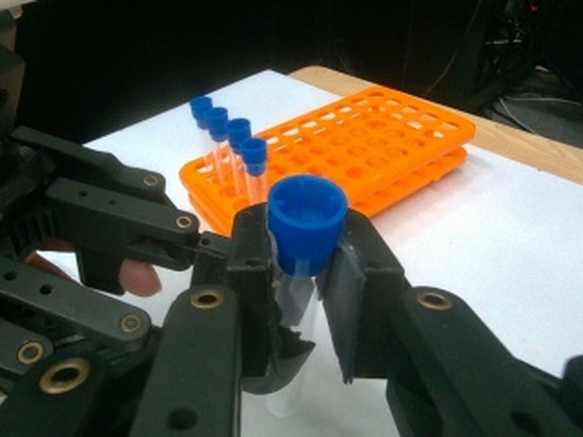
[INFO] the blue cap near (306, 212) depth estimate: 0.097 m
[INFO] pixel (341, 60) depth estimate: 1.586 m
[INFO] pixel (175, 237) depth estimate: 0.128 m
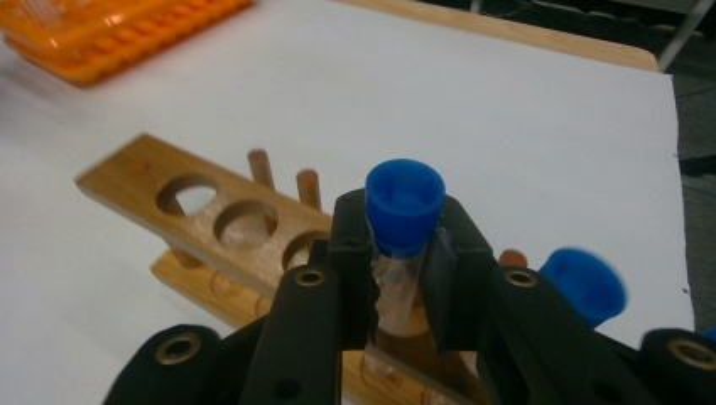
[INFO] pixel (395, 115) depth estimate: 0.310 m
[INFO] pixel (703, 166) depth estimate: 1.073 m
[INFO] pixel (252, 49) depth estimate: 0.379 m
